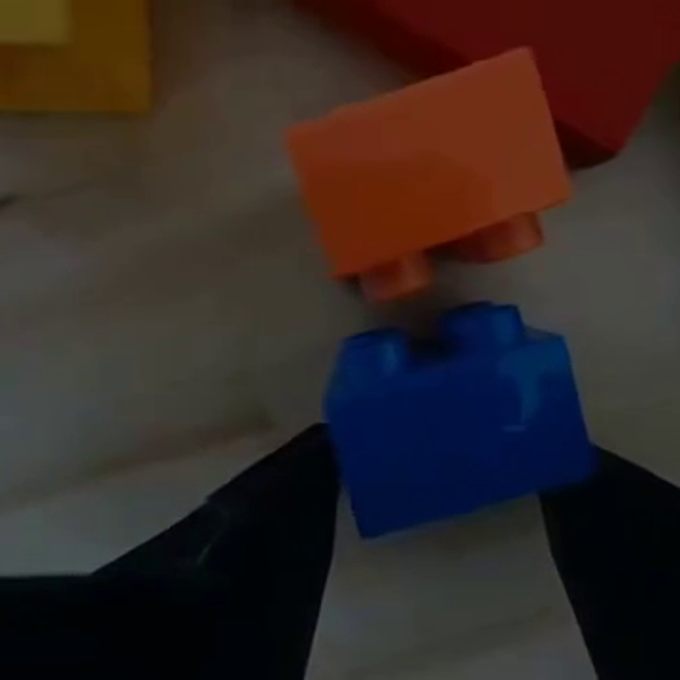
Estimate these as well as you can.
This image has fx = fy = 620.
Q: Suppose an object were set at the exact midpoint of the red block at <595, 72> and the small blue block at <458, 433>. Would it show up left of the red block at <595, 72> in the image?
A: Yes
Q: Dragging the mouse pointer from the red block at <595, 72> to the small blue block at <458, 433> in this image, which way would it move, right or left?
A: Left
